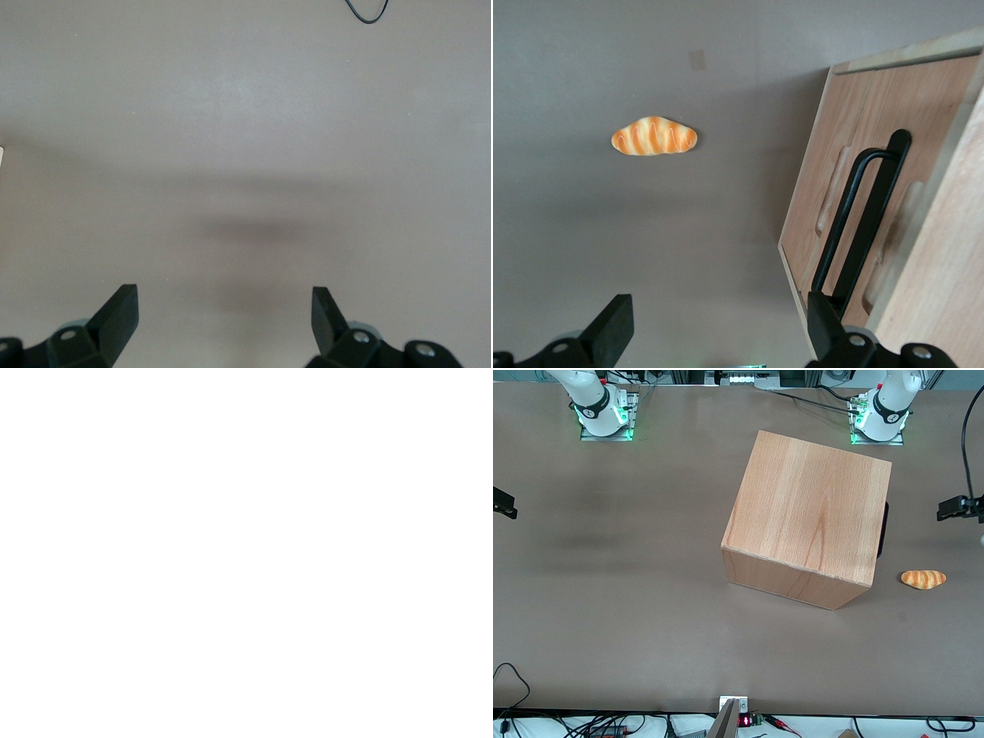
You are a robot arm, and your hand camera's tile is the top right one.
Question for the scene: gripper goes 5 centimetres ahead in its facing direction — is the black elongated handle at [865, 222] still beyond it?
yes
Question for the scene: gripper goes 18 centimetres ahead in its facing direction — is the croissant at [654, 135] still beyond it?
yes
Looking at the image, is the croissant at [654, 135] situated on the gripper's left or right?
left
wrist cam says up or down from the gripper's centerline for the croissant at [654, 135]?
up
